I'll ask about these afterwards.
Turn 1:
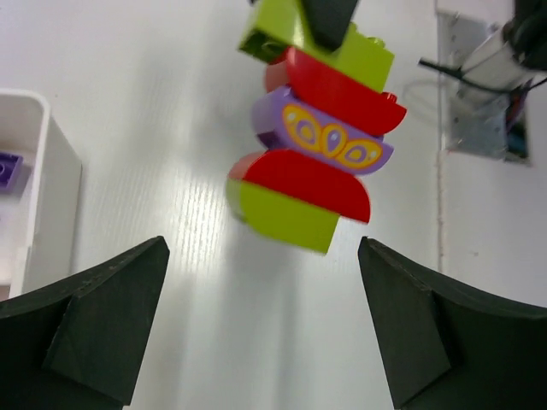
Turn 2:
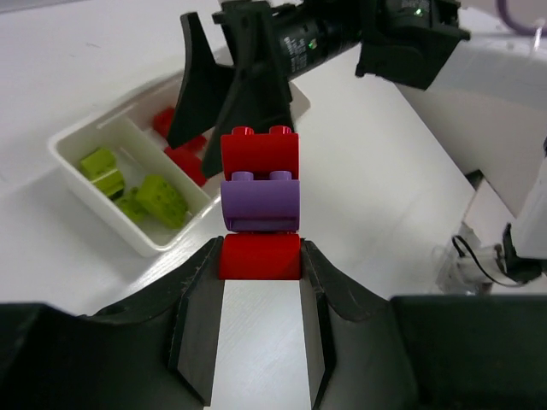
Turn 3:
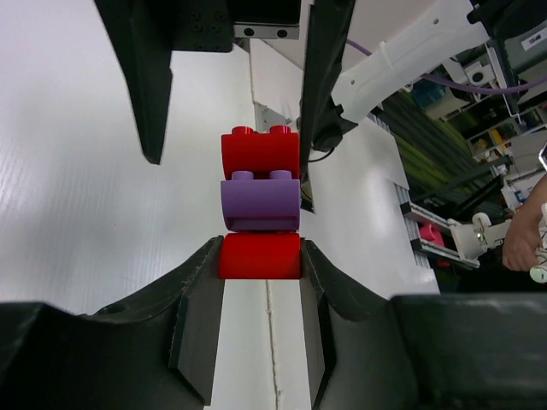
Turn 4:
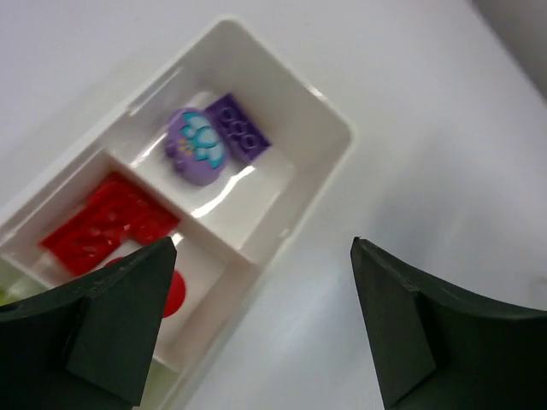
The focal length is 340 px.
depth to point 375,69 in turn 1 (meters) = 0.145
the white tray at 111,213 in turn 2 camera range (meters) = 0.313
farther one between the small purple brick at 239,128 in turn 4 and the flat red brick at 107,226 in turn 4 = small purple brick
